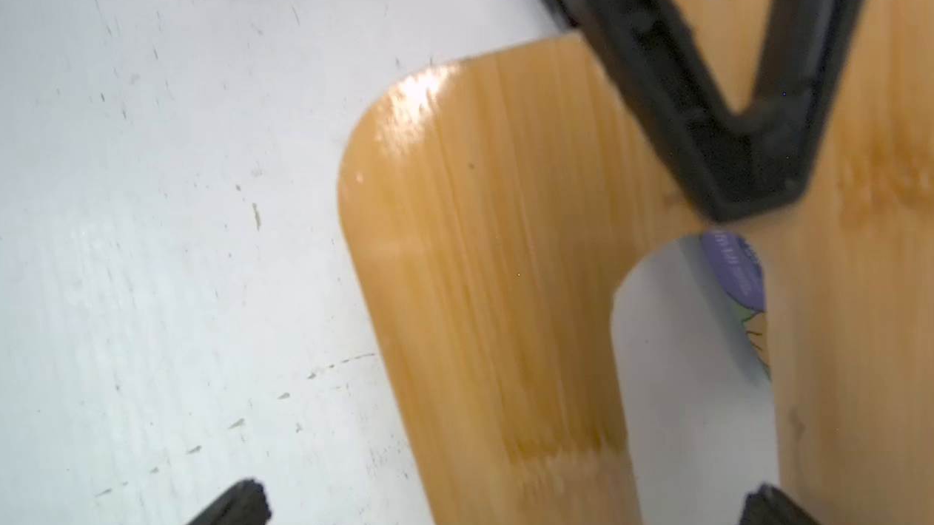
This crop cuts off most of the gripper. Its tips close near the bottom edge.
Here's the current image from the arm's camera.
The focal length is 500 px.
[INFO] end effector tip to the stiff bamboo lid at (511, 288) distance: 4 centimetres
